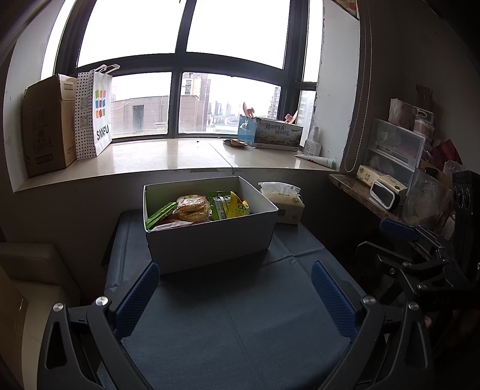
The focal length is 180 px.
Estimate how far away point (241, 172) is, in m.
0.628
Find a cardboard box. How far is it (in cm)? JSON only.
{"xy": [199, 244], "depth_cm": 36.0}
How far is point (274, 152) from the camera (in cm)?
91.2
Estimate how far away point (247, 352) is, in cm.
23.8
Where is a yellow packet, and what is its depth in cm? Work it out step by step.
Position in the image: (239, 207)
Edges: (229, 204), (249, 208)
Span in the image = sqrt((249 - 229)^2 + (208 - 204)^2) = 20 px
True span ≈ 5.1 cm
Depth = focal length * true span / span in the image = 180 * 5.1 / 20 = 45.9 cm
